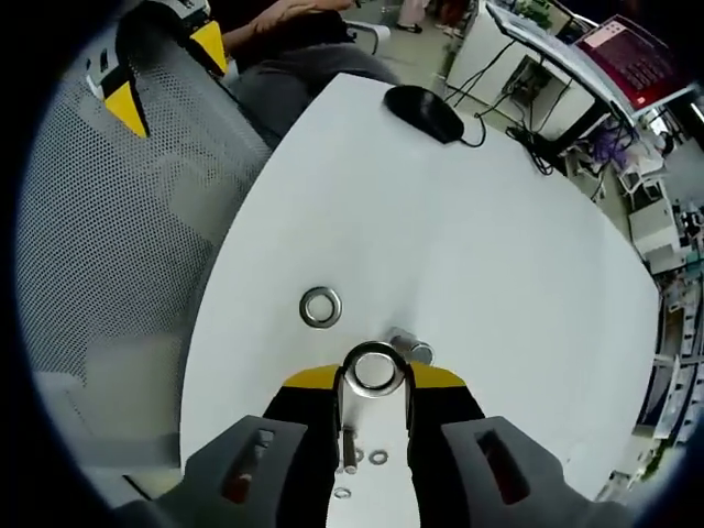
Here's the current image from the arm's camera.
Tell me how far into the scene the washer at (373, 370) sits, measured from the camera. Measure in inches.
7.5in
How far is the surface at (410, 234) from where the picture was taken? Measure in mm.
221mm
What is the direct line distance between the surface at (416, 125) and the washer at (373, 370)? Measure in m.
0.277m
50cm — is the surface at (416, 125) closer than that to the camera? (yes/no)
yes
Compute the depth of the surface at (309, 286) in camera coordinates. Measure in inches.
7.9in
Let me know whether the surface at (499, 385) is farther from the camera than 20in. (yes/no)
no
